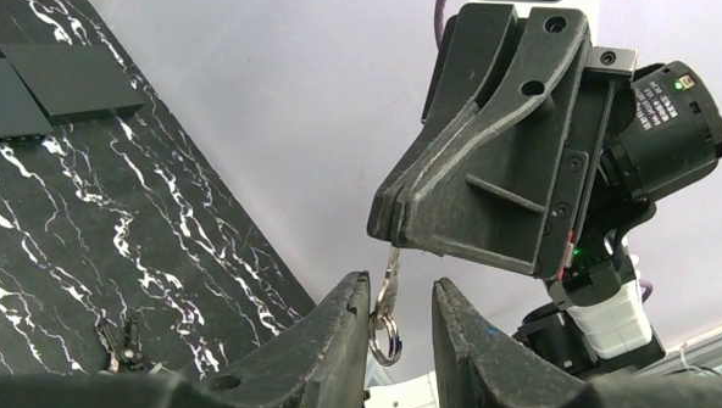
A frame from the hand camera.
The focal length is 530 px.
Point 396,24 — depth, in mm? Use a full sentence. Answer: Point 396,24 appears at a camera distance of 747 millimetres.
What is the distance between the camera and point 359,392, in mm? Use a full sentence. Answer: The depth of point 359,392 is 123 millimetres.
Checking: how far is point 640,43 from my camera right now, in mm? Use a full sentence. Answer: Point 640,43 has a depth from the camera of 650 millimetres.
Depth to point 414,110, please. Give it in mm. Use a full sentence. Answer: Along the camera's viewing axis, point 414,110 is 772 millimetres out.
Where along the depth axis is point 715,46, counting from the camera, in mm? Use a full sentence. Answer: The depth of point 715,46 is 624 millimetres.
